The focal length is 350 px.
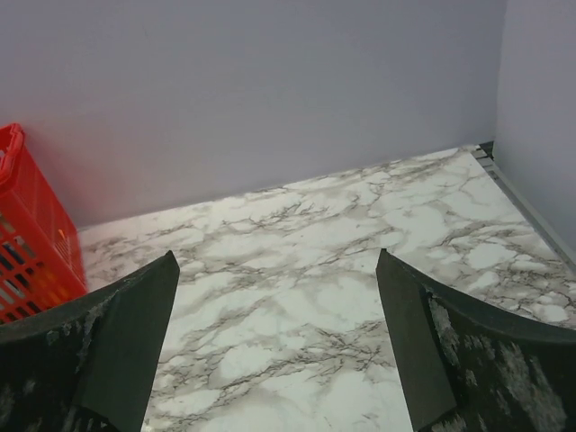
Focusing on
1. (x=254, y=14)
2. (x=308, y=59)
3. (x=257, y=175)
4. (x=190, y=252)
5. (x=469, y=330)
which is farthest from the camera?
(x=257, y=175)

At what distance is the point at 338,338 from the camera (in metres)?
0.408

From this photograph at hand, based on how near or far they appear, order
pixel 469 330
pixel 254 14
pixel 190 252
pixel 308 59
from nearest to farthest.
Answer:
pixel 469 330 < pixel 254 14 < pixel 308 59 < pixel 190 252

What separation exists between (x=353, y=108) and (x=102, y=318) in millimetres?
594

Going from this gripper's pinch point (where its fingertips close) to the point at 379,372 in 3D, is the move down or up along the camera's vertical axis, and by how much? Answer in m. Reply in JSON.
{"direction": "down", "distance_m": 0.141}

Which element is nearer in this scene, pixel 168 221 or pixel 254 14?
pixel 254 14

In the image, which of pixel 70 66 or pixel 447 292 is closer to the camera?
pixel 447 292

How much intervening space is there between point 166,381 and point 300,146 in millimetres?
443

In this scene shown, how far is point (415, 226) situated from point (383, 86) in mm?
248

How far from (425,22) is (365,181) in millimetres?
264

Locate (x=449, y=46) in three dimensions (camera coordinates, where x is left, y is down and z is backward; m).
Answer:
(-0.253, -0.272, -0.555)

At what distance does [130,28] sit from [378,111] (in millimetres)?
423

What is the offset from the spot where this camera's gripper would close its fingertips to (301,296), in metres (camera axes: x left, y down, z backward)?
(-0.020, 0.085, -0.323)

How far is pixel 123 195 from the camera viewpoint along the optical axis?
73.6 cm

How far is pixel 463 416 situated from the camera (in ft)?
0.255

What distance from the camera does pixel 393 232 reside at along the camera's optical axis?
20.47 inches

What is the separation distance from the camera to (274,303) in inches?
18.65

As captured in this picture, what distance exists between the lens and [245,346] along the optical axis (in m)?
0.431

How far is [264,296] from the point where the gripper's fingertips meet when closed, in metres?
0.352

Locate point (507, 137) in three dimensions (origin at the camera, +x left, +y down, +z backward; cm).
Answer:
(-36.6, -13.6, -59.1)

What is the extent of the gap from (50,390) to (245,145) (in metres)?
0.618

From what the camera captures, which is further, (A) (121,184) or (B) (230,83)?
(A) (121,184)

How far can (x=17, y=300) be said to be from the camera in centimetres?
50.3

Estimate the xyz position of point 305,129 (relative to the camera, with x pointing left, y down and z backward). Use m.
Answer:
(-0.028, -0.162, -0.644)

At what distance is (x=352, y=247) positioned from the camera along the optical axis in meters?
0.518

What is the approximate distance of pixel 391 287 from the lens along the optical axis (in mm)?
131

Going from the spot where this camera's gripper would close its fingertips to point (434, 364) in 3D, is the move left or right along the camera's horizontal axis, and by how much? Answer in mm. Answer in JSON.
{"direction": "right", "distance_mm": 44}
